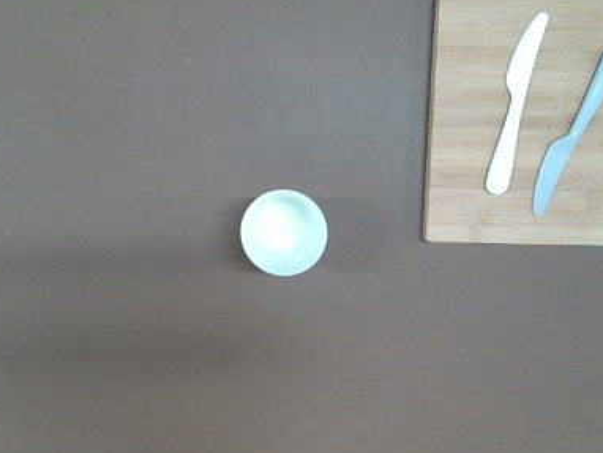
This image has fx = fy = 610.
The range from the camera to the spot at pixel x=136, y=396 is 25 inches.
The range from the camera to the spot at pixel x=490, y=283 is 25 inches.
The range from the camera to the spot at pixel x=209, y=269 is 25 inches.
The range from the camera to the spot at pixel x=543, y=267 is 25 inches.
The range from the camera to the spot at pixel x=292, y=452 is 25 inches.
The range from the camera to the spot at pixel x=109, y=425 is 25 inches.
